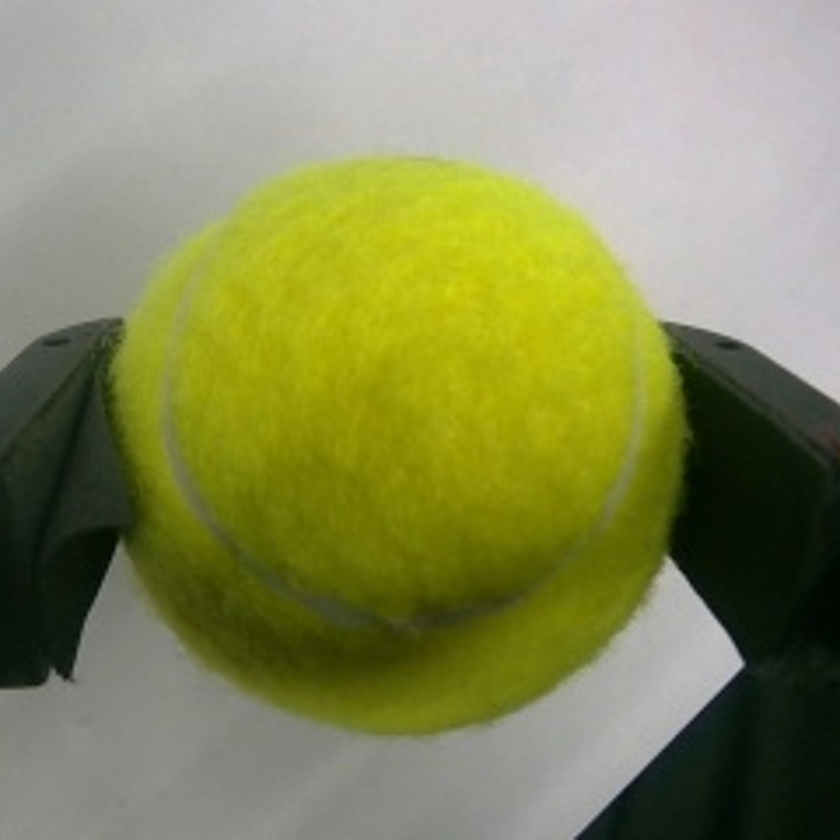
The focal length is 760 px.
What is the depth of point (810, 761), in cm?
25.2
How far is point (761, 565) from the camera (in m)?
0.069
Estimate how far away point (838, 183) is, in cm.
18.8
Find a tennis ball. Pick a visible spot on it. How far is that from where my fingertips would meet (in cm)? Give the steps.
Where the fingertips would meet: at (380, 387), depth ≈ 10.8 cm
Tennis ball: at (400, 428), depth ≈ 6.1 cm
Ahead = object depth − fingertip depth = 6.1 − 10.8 = -4.7 cm
Right of the fingertips ≈ 0.0 cm
Down from the fingertips ≈ 0.5 cm
Distance = √(ahead² + right² + down²) = √((-4.7)² + 0.0² + 0.5²) = 4.7 cm
